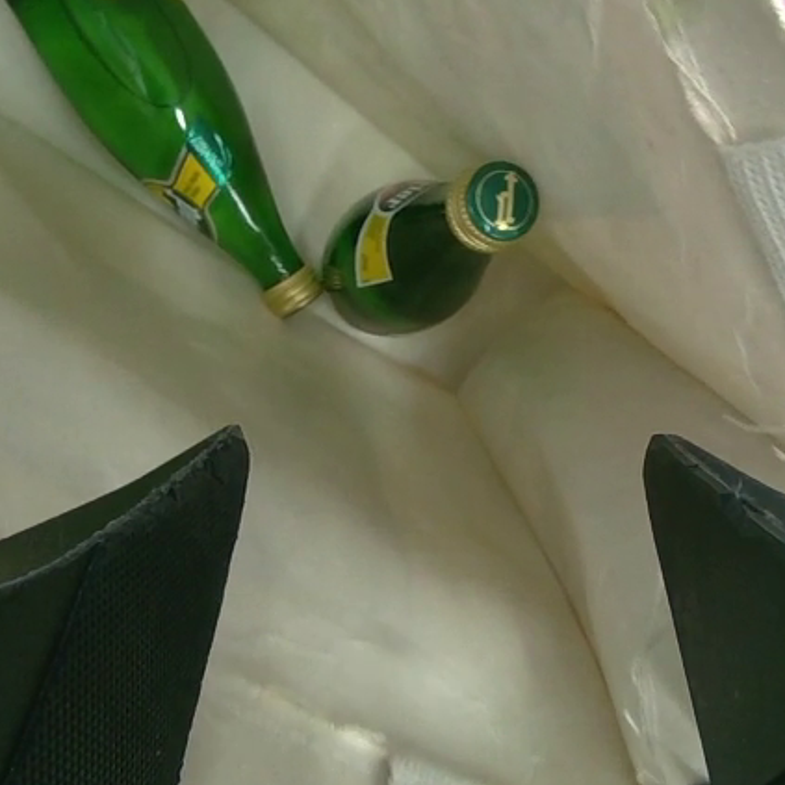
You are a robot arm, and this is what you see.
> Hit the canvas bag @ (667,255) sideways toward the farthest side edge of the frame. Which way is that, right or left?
left
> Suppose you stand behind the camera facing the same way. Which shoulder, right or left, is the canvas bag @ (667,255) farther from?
left
